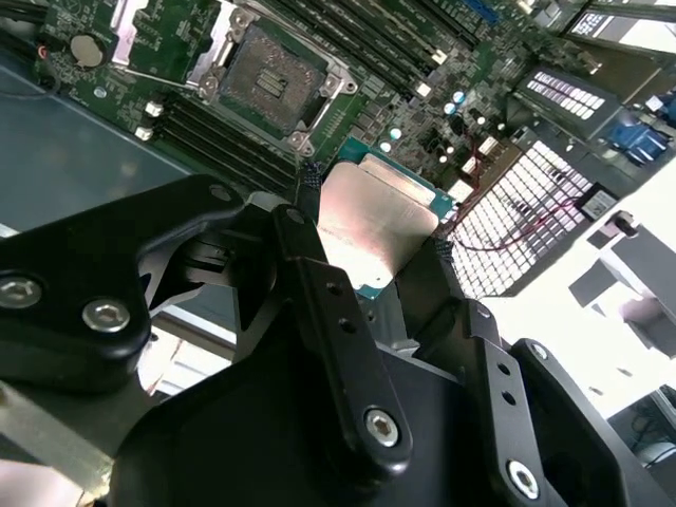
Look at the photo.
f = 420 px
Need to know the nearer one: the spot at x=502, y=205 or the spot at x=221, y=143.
the spot at x=502, y=205
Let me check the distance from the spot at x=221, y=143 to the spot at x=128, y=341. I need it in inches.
10.8 inches
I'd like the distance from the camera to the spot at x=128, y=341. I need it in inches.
2.4 inches
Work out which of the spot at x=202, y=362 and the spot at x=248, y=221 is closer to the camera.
the spot at x=248, y=221
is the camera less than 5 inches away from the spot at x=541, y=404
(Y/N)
Y
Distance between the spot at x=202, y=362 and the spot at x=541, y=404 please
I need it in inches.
17.1 inches
